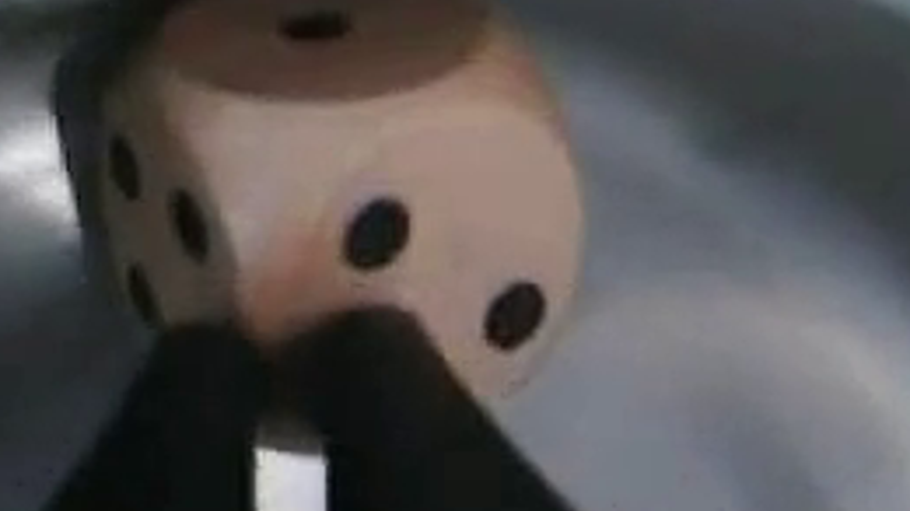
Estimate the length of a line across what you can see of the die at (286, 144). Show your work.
Physical span ≈ 3.6 cm
Edge pixels: (104, 102), (581, 214)
Span in pixels = √((581 − 104)² + (214 − 102)²) = 490 px
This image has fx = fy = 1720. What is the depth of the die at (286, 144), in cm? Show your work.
Depth = focal length × physical span / span in pixels = 1720 × 3.6 / 490 = 12.6 cm
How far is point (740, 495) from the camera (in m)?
0.162
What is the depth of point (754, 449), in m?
0.162
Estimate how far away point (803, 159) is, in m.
0.151
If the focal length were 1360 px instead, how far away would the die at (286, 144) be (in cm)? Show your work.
Depth = focal length × physical span / span in pixels = 1360 × 3.6 / 490 = 10.0 cm
